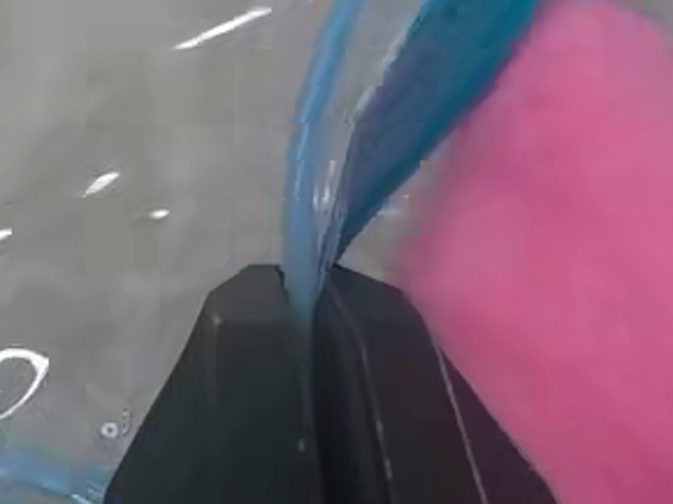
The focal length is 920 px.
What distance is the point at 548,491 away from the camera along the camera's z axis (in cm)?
6.8

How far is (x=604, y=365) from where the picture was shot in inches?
4.45

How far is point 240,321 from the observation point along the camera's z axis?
76 mm

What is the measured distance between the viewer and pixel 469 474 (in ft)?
0.218

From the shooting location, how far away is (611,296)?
4.63 inches

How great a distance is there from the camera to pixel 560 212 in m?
0.123

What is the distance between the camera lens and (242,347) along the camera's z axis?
7.2cm
